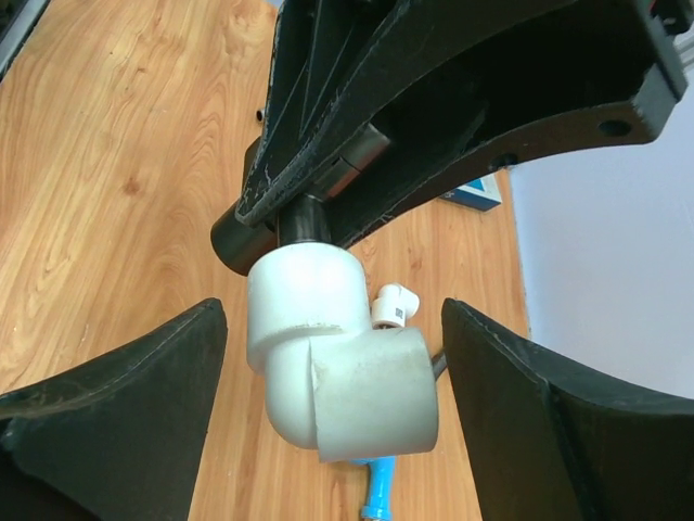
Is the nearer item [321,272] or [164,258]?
[321,272]

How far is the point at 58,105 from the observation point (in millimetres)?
379

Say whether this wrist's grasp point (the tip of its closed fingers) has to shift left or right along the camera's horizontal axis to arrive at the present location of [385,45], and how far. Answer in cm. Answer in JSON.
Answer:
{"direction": "right", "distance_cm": 1.8}

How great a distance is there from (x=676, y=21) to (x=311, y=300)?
0.371ft

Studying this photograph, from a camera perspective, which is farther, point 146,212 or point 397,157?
point 146,212

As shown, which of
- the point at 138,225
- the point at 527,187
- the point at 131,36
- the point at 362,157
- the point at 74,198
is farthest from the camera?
the point at 527,187

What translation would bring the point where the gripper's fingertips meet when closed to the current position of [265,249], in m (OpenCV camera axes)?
(-0.021, -0.021, 0.022)

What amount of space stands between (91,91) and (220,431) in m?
0.31

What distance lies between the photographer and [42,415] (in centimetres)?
6.1

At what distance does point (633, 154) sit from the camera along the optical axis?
28.07 inches

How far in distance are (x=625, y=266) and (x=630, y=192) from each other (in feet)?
0.38

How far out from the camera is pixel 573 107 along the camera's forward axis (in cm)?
12.1

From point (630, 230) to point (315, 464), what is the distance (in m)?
0.56

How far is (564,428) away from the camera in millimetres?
72

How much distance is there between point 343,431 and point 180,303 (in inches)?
12.19

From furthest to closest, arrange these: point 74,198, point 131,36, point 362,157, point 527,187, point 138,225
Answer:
point 527,187
point 131,36
point 138,225
point 74,198
point 362,157

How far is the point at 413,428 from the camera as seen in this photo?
11.0 cm

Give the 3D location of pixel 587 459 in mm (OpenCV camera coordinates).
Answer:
(34, 28, 66)

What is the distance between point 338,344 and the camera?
117 mm

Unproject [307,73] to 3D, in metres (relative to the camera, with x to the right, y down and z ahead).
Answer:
(-0.013, -0.059, 0.147)

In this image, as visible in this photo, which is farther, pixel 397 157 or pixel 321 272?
pixel 397 157

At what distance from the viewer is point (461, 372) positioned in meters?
0.13

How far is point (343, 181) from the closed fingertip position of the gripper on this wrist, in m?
0.04

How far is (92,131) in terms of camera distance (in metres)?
0.39

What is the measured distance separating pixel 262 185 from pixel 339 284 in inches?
1.94

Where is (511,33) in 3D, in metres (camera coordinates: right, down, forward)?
(0.044, -0.061, 0.125)

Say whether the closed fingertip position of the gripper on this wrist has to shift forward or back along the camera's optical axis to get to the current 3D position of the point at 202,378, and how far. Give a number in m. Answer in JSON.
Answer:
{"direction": "back", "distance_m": 0.025}
